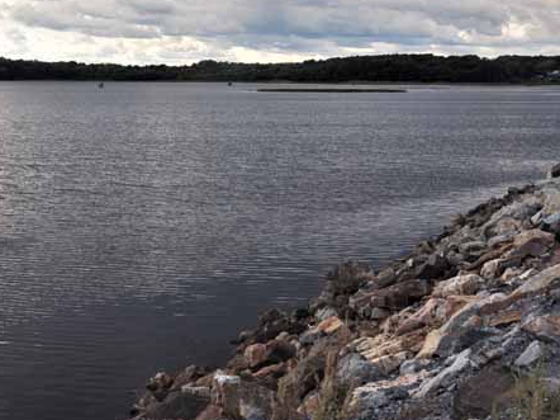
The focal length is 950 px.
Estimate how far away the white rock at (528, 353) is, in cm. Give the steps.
Opposite edges: (540, 341), (517, 366)
Physical size ~ 28.1 cm
Size in the image = sqrt((540 - 517)**2 + (366 - 341)**2) = 34 px
Depth = focal length * physical size / size in the image = 950 * 28.1 / 34 = 785.1 cm
